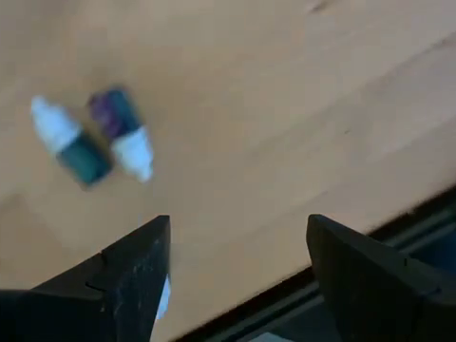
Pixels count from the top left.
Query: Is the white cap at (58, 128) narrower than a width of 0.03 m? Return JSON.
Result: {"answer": true}
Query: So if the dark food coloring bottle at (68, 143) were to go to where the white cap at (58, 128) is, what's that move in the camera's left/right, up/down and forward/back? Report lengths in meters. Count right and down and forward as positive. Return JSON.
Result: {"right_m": -0.006, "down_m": -0.008, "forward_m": 0.000}
